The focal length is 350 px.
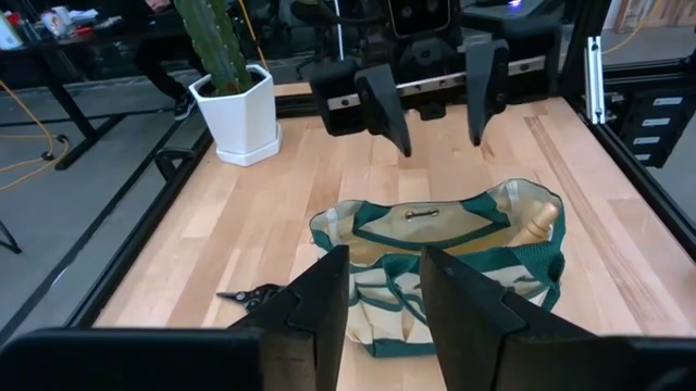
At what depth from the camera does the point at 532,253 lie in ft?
0.825

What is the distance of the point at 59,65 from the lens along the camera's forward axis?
11.554 ft

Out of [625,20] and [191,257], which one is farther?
[625,20]

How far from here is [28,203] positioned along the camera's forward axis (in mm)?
2272

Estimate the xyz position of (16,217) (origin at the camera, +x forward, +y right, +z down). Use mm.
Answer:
(2177, -2088, 116)

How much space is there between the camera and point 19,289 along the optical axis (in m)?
1.724

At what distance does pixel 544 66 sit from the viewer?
0.884ft

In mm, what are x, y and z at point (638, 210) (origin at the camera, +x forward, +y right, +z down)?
(474, 392, 15)

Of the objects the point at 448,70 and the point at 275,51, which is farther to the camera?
the point at 275,51

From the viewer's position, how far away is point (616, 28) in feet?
9.692

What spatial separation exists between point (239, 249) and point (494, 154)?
441 mm

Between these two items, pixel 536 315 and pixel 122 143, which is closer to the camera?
pixel 536 315

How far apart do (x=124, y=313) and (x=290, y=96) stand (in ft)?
1.863

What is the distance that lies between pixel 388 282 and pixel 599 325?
0.847 ft

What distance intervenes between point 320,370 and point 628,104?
87.4 centimetres

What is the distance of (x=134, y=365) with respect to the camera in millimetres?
35

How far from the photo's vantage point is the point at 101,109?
326.3 cm
